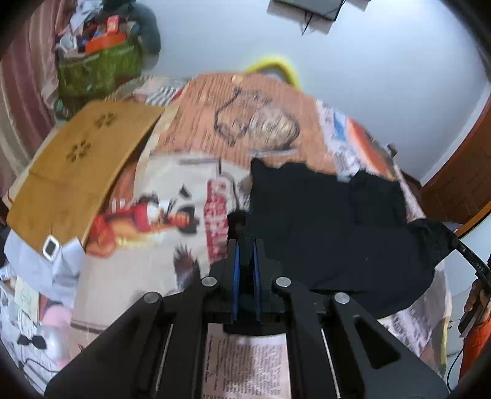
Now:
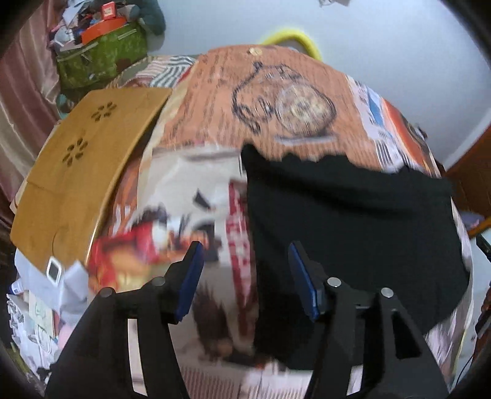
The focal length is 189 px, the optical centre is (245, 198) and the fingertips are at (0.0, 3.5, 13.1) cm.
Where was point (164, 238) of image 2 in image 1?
[156, 214]
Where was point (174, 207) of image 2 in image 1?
[164, 194]
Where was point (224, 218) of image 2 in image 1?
[202, 205]
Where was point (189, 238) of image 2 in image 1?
[175, 216]
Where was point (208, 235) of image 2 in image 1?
[189, 215]
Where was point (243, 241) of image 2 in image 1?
[216, 221]
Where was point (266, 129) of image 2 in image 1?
[240, 143]
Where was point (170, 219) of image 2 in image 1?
[161, 201]
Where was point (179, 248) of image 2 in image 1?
[166, 222]
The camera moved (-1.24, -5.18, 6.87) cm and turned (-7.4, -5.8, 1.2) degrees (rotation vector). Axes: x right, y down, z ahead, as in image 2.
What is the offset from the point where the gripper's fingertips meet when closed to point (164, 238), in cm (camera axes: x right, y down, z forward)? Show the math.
Match in image 1: (156, 214)
Lens distortion: small
With the camera's turn undone = (156, 214) rotated by (7.4, 5.8, -1.2) degrees = (179, 191)
Shift in y = 191 - 238 = -47 px
Pixels from centre = 191 - 198 = -7 px
Depth = (focal length × move down - pixels from centre × move ahead) / shift = (189 × (-5.18) - (-7) × 6.87) / (-47) = (-979.02 - (-48.09)) / (-47) = -930.93 / (-47) = 19.8 cm
Right of the camera ≈ -9.2 cm
Down from the camera ≈ 4.6 cm
From the fingertips = (right, down, depth) - fingertips = (-9.2, 4.6, 19.8) - (0.0, 3.5, 13.1) = (-9.2, 1.1, 6.7) cm
Between the fingers? no
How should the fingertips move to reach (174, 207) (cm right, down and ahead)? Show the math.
Match in image 1: (164, 194)
Lens distortion: small
With the camera's turn undone = (164, 194) rotated by (7.4, 5.8, -1.2) degrees = (185, 171)
Shift in y = 171 - 207 = -36 px
Pixels from centre = 171 - 198 = -27 px
Depth = (focal length × move down - pixels from centre × move ahead) / shift = (189 × (-5.18) - (-27) × 6.87) / (-36) = (-979.02 - (-185.49)) / (-36) = -793.53 / (-36) = 22.0 cm
Right of the camera ≈ -8.8 cm
Down from the camera ≈ 1.1 cm
From the fingertips = (right, down, depth) - fingertips = (-8.8, 1.1, 22.0) - (0.0, 3.5, 13.1) = (-8.8, -2.4, 8.9) cm
Between the fingers? no
